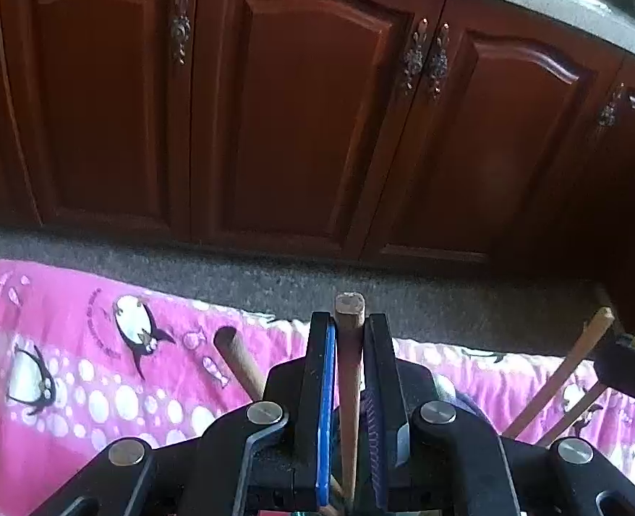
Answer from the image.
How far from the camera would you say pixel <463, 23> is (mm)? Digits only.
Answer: 642
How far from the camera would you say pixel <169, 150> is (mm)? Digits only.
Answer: 832
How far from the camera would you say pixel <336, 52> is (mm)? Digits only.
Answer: 690
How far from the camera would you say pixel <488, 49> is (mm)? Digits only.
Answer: 675
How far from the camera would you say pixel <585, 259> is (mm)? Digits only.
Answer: 1113
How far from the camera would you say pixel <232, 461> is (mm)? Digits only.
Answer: 69
